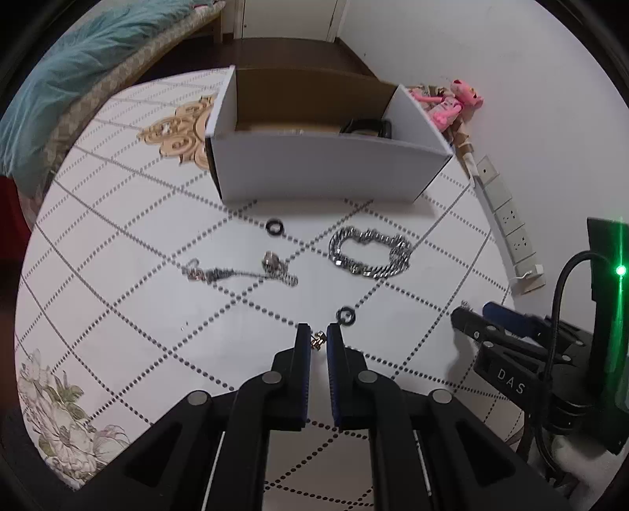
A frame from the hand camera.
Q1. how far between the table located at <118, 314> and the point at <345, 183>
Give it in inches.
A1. Around 8.2 in

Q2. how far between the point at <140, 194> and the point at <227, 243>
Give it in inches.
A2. Around 4.2 in

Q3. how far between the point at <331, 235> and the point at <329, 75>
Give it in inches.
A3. Around 6.6 in

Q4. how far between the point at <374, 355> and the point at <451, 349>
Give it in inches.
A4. Around 2.9 in

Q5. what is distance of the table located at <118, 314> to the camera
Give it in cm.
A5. Around 13.3 cm

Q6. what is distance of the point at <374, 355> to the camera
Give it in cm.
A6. Around 16.1 cm

